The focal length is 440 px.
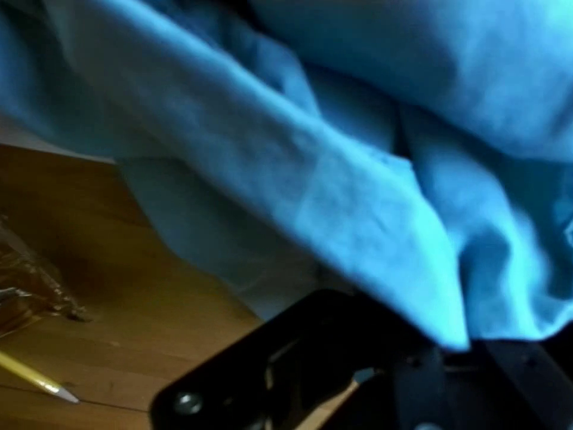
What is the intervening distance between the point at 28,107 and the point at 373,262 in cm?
12.1

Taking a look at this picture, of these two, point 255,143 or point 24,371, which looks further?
point 24,371

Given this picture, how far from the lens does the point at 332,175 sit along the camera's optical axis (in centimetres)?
10.0

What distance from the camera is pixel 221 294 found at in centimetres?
25.9

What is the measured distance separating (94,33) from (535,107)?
0.10 meters

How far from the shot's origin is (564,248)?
3.93 inches

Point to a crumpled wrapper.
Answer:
(7, 286)

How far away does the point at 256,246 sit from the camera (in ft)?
0.63

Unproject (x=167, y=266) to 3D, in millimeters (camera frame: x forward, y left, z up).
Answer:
(252, 66, -29)

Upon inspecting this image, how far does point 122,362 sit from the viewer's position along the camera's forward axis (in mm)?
303

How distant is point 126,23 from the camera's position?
0.10 m

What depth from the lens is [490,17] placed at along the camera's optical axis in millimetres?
83

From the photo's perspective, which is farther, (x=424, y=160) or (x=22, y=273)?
(x=22, y=273)

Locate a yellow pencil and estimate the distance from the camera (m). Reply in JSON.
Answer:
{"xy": [21, 369], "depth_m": 0.313}

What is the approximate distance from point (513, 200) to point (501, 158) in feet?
0.04

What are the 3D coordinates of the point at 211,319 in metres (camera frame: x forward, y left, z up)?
(0.271, 0.045, -0.063)

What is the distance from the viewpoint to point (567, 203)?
3.87 inches

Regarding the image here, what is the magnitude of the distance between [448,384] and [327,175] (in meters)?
0.05

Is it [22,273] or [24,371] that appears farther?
[24,371]
